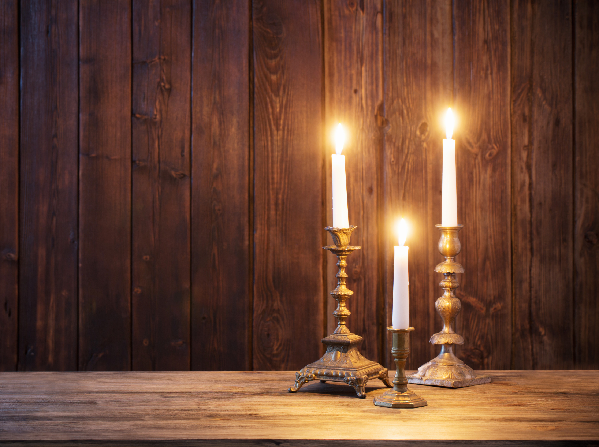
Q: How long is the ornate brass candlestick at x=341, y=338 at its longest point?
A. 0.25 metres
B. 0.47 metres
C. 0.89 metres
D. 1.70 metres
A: A. 0.25 metres
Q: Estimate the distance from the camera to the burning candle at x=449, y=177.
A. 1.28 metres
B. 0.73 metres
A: A. 1.28 metres
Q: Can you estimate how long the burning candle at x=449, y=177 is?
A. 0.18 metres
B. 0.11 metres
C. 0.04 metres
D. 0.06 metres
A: A. 0.18 metres
